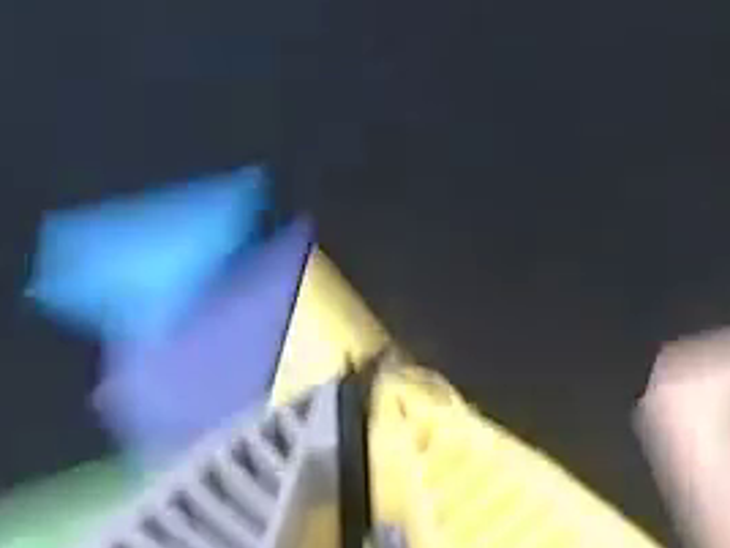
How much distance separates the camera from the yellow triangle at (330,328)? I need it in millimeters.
roughly 224 mm

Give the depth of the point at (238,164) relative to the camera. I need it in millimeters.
roughly 262 mm

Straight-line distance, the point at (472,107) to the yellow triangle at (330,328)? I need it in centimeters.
roughly 6.8 cm

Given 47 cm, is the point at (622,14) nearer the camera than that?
yep

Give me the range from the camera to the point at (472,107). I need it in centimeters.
roughly 26.4 cm

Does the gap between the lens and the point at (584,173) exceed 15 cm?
yep

